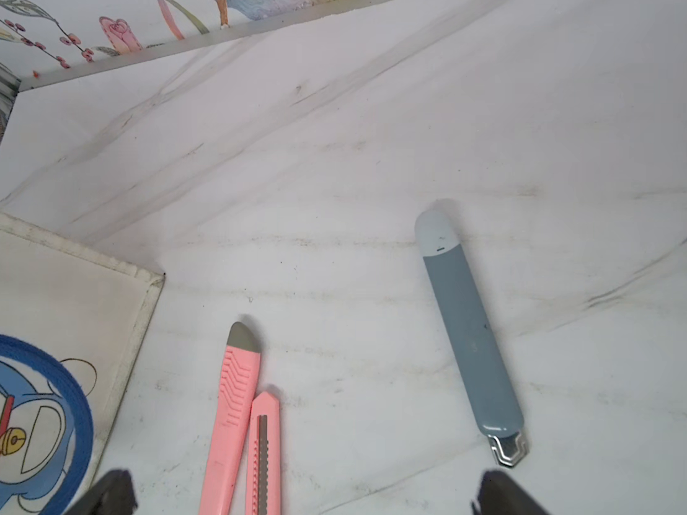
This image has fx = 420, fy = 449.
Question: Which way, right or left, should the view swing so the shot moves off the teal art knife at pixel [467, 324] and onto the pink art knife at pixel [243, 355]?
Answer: left

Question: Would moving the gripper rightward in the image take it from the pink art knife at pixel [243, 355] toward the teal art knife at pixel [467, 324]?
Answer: yes

